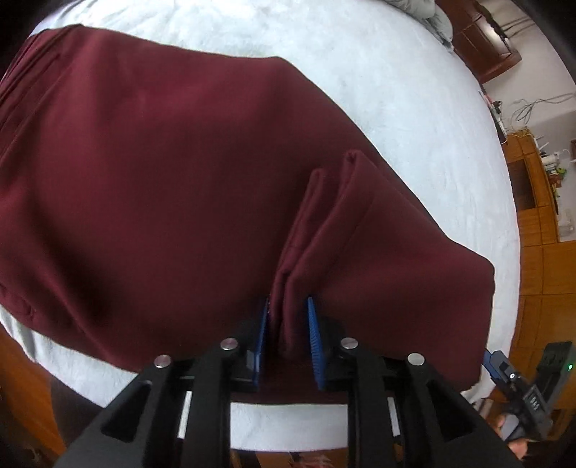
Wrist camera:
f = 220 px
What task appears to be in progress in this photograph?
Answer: A gripper appears to be handling or folding dark reddish fabric on a pale surface.
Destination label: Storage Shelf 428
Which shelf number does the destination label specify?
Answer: The destination label specifies shelf number 428.
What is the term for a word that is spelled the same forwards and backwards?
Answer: Such a word is called a palindrome.
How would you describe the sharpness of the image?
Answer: Slightly soft and grainy.
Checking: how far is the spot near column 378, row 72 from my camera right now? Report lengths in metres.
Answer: The distance between the lens and the spot near column 378, row 72 is 0.212 m.
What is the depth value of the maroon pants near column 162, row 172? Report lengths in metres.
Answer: The range from the camera to the maroon pants near column 162, row 172 is 0.097 m.
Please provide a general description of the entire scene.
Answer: Dark maroon fabric lies in smooth, bunched folds across a pale surface. Dark, ridged gripper fingers extend into view from the bottom edge. Parts of a wooden surface and some dark objects are visible near the right edge.
